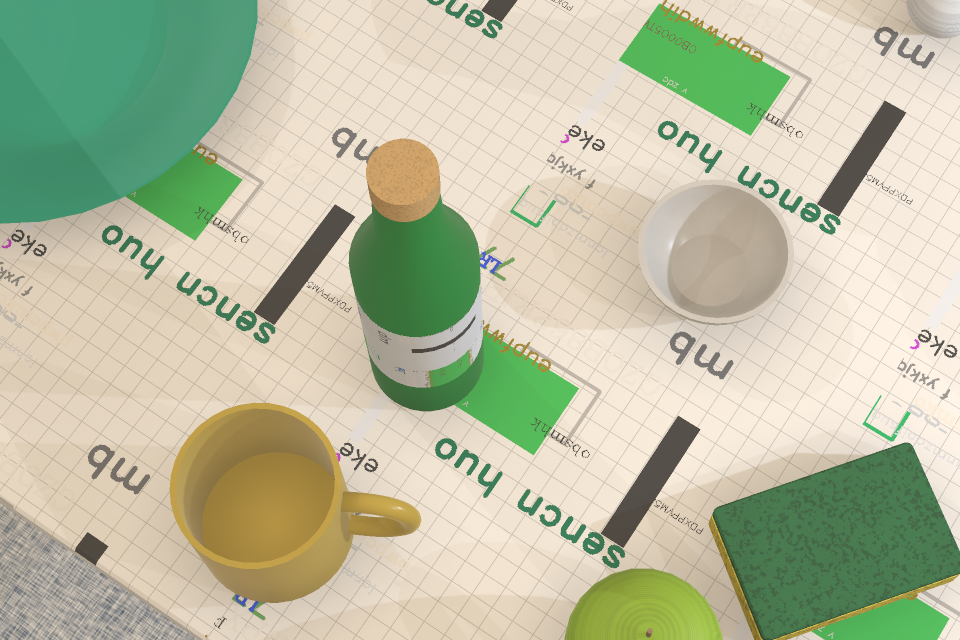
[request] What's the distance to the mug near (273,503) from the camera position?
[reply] I'd say 0.915 m.
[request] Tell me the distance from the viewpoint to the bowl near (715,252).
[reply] It's roughly 0.959 m from the lens.
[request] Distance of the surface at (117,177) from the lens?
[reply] About 0.965 m from the camera.
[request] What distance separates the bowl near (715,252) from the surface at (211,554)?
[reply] roughly 0.318 m
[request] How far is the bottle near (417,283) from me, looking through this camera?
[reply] Its depth is about 0.787 m.
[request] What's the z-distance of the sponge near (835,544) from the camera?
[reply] Maybe 0.880 m.
